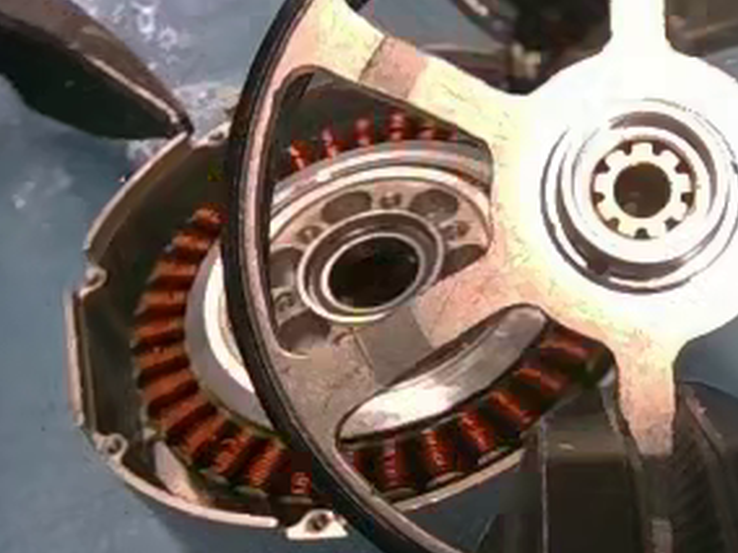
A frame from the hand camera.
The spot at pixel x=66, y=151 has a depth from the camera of 247 mm.
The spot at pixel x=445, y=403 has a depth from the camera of 128 mm.
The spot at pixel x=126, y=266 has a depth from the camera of 177 mm.
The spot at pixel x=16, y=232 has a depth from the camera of 234 mm.
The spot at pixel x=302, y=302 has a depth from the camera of 162 mm.
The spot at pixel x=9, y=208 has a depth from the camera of 239 mm.
